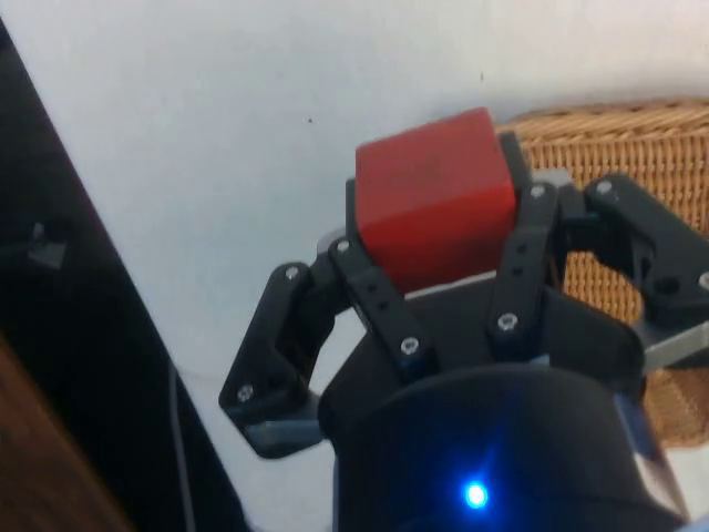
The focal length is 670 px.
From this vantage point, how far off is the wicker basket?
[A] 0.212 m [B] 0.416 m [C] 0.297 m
[B]

